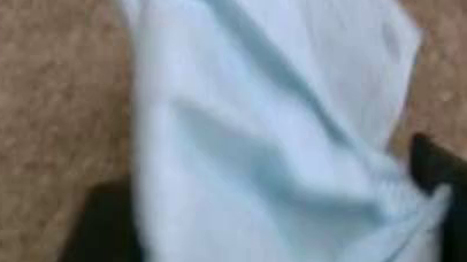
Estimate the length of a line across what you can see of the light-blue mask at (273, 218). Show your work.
Real span ≈ 6.1 cm
Edge pixels: (136, 222), (445, 215)
Span in pixels = √((445 - 136)² + (222 - 215)²) = 309 px
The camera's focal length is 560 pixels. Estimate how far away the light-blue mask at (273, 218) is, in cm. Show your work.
Depth = focal length × real span / span in pixels = 560 × 6.1 / 309 = 11.1 cm
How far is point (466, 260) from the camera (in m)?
0.10
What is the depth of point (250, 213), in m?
0.11
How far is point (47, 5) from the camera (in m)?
0.17
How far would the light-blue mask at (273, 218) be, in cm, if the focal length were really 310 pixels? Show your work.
Depth = focal length × real span / span in pixels = 310 × 6.1 / 309 = 6.1 cm
